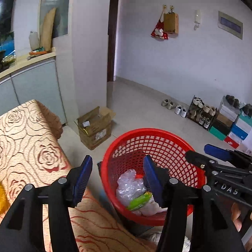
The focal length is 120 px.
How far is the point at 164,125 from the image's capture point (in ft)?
4.48

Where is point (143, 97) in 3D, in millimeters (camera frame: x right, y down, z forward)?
(275, -448, 1833)

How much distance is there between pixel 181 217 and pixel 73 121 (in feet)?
3.75

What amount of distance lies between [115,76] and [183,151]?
2300 millimetres

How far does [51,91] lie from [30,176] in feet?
3.02

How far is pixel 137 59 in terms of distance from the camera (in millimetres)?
1814

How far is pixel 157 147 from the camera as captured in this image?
0.953 feet

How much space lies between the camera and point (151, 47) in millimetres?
1550

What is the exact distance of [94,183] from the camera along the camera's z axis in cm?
75.8

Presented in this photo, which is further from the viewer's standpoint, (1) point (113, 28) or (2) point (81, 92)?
(1) point (113, 28)

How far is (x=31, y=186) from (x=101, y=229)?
112mm

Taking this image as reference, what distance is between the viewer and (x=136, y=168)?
0.33m

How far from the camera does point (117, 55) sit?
1.98m

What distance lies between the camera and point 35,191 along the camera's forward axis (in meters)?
0.05

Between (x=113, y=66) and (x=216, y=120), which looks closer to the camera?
(x=216, y=120)

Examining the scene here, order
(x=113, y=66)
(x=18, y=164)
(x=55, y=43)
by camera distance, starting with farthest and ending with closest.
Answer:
(x=113, y=66)
(x=55, y=43)
(x=18, y=164)

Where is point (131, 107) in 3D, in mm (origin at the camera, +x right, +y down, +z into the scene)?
(75, -252, 1584)
